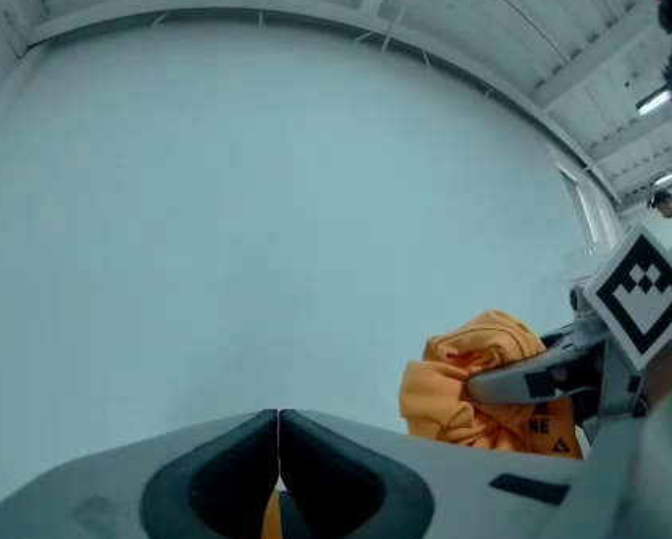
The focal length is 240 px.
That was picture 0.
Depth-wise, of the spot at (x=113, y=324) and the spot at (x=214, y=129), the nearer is the spot at (x=113, y=324).
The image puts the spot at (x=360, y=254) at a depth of 71.3 centimetres.
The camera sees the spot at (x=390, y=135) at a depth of 93.8 centimetres.
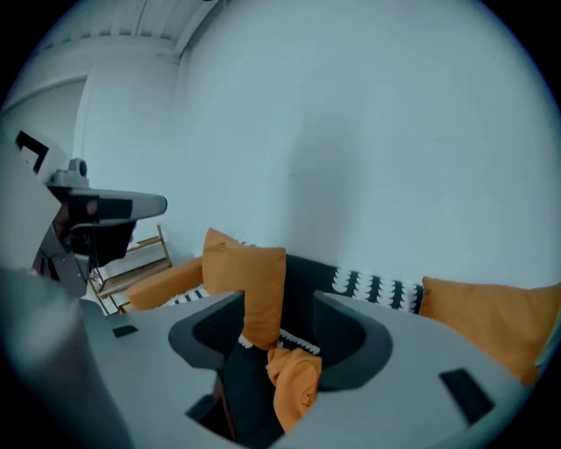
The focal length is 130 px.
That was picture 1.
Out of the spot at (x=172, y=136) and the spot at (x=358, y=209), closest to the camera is the spot at (x=358, y=209).
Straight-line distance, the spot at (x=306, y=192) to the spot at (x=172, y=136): 137.6 centimetres.
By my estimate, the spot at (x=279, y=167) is 41.9 centimetres from the camera.
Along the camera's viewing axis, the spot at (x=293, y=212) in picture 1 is 43.6 centimetres out.
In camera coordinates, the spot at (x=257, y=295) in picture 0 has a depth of 56.0 centimetres.
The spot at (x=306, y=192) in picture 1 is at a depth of 38.9 centimetres.
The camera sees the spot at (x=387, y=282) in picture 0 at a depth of 72.6 centimetres.
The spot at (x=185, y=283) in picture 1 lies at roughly 61.7 centimetres from the camera.
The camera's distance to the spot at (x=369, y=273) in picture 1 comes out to 32.7 centimetres.
